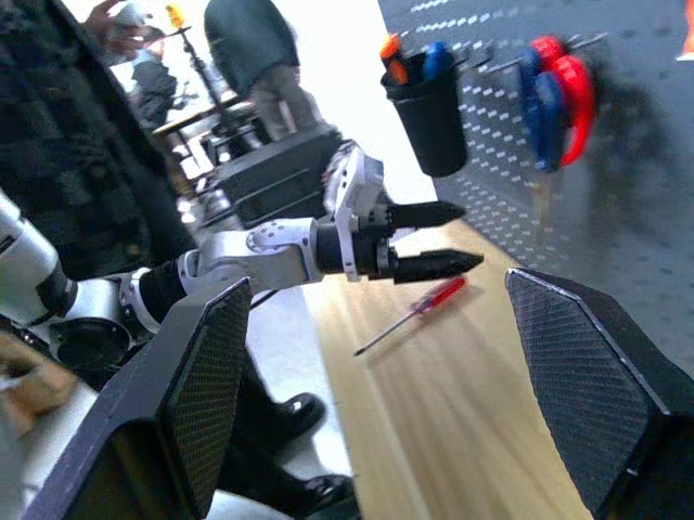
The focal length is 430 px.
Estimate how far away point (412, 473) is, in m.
0.388
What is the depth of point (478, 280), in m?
0.574
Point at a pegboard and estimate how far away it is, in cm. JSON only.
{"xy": [646, 251], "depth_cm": 30.9}
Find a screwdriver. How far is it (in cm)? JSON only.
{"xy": [439, 295], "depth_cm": 55.4}
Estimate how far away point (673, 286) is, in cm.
30.3
